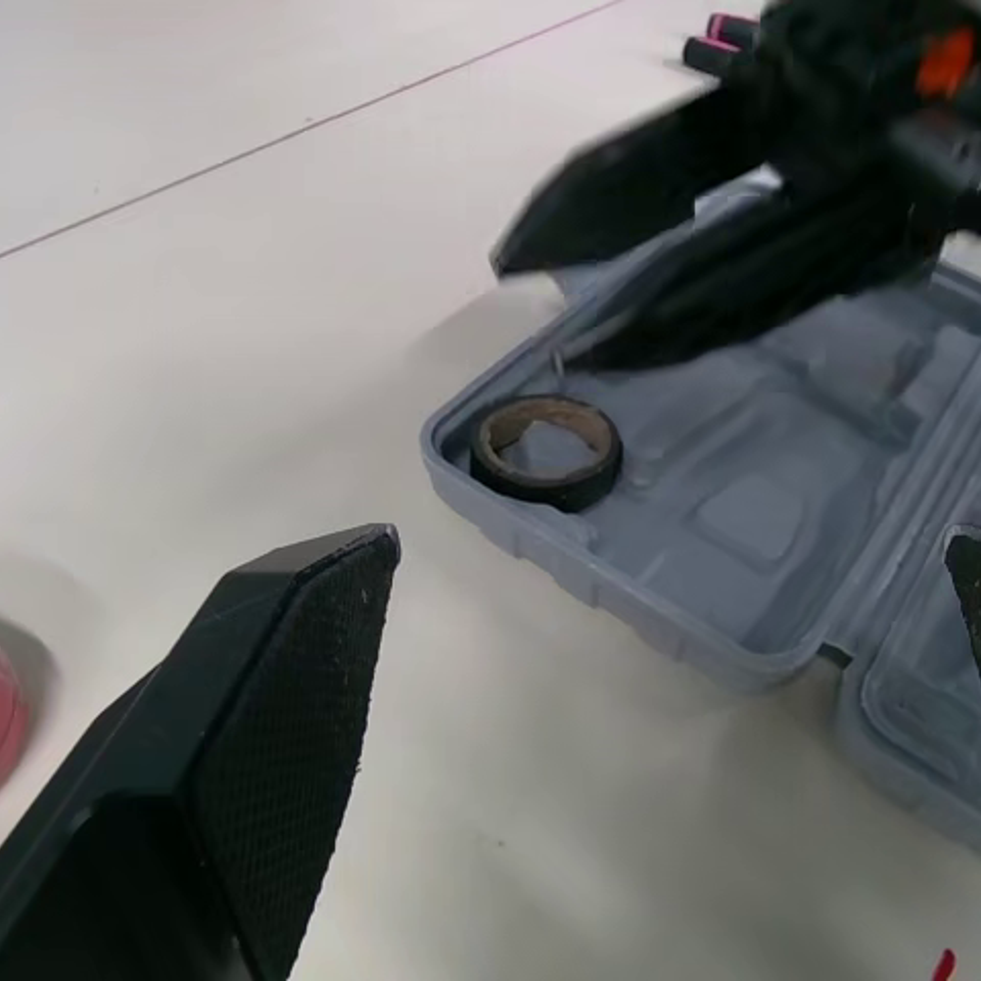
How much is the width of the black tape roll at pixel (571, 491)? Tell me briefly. Probably around 0.042 m.
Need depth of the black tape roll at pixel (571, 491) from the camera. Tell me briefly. It's 0.221 m away.
